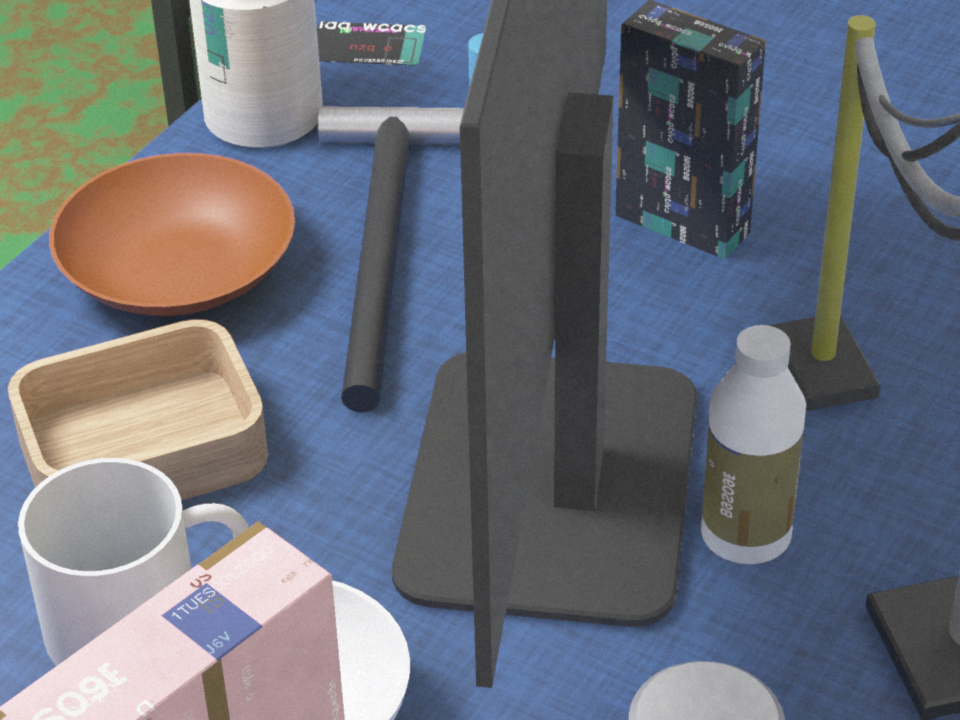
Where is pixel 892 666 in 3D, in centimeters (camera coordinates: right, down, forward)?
(23.6, 17.6, 127.2)

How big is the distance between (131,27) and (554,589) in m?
2.129

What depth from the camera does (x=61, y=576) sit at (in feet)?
3.983

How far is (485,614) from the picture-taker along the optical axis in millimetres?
1054

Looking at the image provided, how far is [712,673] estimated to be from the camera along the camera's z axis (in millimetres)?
1226

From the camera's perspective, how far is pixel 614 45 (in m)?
1.740

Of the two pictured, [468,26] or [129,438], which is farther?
[468,26]

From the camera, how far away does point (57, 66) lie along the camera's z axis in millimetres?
3194

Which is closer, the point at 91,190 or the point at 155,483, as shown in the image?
the point at 155,483

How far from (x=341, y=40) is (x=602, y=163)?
619mm

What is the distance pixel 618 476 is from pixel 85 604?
344 millimetres

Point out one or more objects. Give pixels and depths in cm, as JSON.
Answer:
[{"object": "monitor", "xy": [514, 316], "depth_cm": 104.8}, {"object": "tray", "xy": [145, 408], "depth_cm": 143.8}]

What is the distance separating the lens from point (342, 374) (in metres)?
1.464

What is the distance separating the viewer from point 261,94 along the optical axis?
5.279 ft

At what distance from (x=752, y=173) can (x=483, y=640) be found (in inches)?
22.04

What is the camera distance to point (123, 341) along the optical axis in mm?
1427

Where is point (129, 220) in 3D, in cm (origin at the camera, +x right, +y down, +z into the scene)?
(-24.8, -9.9, 157.1)

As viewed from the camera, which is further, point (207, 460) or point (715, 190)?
point (715, 190)
